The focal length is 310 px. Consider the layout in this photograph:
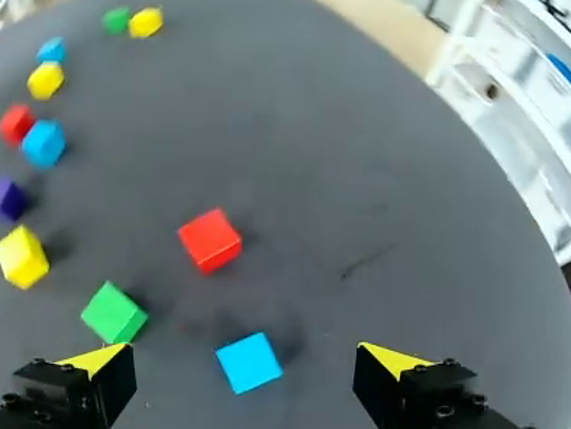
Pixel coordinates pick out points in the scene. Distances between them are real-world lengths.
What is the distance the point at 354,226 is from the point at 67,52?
466mm

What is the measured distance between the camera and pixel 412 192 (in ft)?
0.969

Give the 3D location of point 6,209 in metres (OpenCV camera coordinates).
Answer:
(-0.238, -0.011, 0.182)

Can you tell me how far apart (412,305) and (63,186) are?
328 mm

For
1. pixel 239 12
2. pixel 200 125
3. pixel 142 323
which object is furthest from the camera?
pixel 239 12

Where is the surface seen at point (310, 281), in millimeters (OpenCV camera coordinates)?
(20, 51, 229)

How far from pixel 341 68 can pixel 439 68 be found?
1.334 metres

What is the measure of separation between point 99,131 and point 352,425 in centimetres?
34.9

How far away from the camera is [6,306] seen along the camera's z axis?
0.164m

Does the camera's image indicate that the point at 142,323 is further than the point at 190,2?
No

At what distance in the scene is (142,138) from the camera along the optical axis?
266 mm

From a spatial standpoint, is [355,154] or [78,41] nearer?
[355,154]

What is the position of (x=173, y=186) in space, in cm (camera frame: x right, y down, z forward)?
(-9.4, -2.5, 24.6)

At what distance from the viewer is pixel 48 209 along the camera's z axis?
0.697ft

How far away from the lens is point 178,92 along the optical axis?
30.7 centimetres

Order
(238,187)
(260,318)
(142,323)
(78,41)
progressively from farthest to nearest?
(78,41)
(238,187)
(260,318)
(142,323)

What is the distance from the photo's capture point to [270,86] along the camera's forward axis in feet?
1.094

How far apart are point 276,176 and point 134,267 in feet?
0.467

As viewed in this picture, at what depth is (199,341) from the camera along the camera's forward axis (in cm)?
19.1

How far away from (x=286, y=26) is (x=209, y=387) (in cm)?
48.5

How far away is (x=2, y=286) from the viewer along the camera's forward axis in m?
0.170

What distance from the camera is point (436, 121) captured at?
1.218ft

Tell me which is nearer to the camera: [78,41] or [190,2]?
[78,41]
